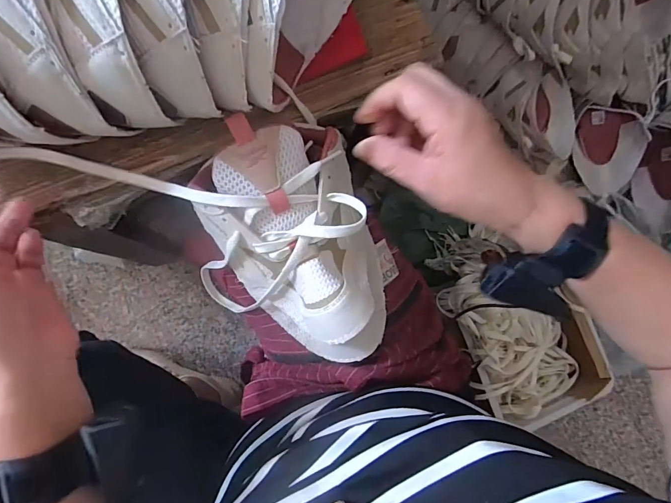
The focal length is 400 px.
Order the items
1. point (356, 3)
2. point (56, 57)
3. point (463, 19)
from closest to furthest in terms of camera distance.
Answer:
point (56, 57) → point (356, 3) → point (463, 19)

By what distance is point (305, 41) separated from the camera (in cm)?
39.0

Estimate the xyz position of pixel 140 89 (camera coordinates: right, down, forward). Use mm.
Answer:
(-122, -100, 261)

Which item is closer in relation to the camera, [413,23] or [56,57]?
[56,57]

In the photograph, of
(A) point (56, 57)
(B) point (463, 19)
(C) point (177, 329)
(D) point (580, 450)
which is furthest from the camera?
(D) point (580, 450)

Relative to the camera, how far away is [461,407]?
36.0cm

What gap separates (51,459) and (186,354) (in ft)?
1.850

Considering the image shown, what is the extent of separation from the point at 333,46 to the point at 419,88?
148mm

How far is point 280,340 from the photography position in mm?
408

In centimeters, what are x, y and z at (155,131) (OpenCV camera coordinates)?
(-15.6, -10.2, 35.8)

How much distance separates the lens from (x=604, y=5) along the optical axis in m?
0.534

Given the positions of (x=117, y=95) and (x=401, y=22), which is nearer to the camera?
(x=117, y=95)

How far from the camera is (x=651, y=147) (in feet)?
2.848

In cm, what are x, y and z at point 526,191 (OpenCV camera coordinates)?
(13.3, -4.1, 28.2)

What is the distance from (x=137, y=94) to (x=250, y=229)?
0.394ft

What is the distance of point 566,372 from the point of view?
2.412ft

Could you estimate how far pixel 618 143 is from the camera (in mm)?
863

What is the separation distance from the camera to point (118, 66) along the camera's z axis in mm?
249

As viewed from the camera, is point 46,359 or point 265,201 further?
point 265,201

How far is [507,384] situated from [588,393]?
6.07 inches

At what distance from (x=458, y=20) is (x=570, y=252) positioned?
0.510m

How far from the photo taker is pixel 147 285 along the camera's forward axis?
2.595 ft

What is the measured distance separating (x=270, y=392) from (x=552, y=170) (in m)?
0.748
